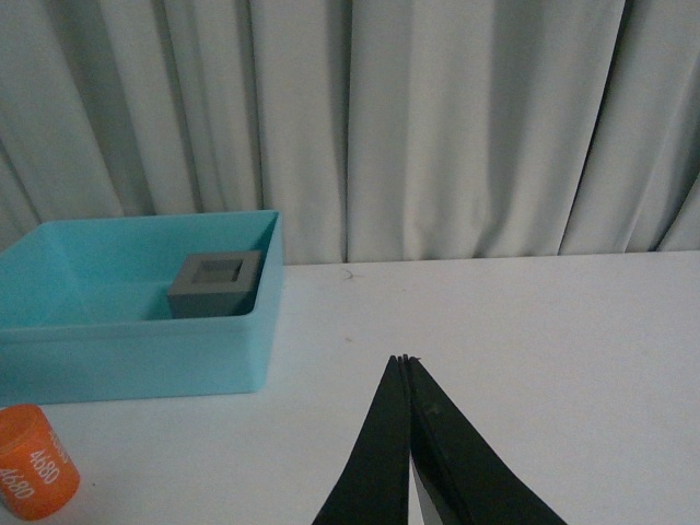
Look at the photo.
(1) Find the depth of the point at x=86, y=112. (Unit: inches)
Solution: 21.1 in
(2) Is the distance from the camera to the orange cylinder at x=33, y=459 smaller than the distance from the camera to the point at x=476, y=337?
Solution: Yes
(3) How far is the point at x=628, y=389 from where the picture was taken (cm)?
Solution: 44.4 cm
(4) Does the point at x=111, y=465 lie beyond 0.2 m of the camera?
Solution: Yes
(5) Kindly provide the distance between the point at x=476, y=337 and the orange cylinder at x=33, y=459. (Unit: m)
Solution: 0.436 m
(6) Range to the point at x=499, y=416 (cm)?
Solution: 41.9 cm
